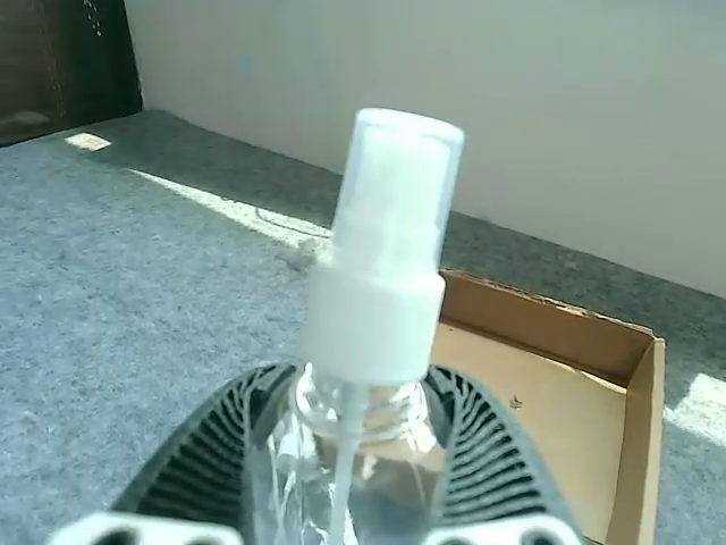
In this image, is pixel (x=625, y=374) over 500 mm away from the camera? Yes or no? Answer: no
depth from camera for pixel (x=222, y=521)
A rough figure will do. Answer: 81 mm
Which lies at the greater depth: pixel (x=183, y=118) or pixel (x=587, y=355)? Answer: pixel (x=183, y=118)
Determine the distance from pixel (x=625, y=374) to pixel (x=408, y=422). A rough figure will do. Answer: 281 mm
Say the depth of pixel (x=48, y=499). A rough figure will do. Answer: 253 mm
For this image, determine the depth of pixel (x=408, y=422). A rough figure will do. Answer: 99 mm
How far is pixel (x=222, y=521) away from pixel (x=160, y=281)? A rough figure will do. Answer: 356 mm
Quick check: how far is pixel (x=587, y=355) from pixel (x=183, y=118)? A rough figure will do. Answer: 600 mm
